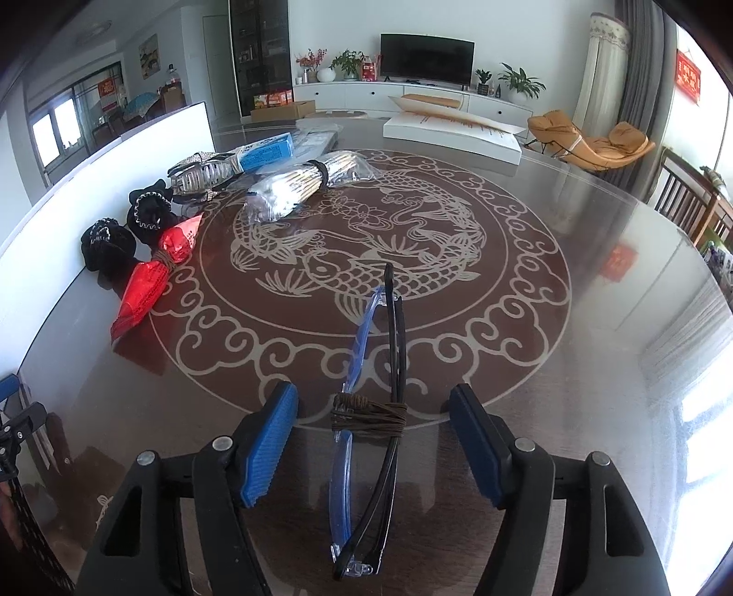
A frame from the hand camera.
1. Roughly how far is pixel <456, 291> from pixel <351, 242> in the actual scene (millimeters)? A rough figure will do.
81
2. camera distance: pixel <351, 242> less than pixel <575, 451>?
No.
3. So how far away from us is pixel <568, 364> in this picture (millimeters)? A rough figure will do.
134
4. Say which is more distant from the camera: pixel <456, 291> or pixel <337, 367>.
pixel <456, 291>
5. I'd like to know which is nearer the camera: pixel <336, 161> or pixel <276, 375>.
pixel <276, 375>
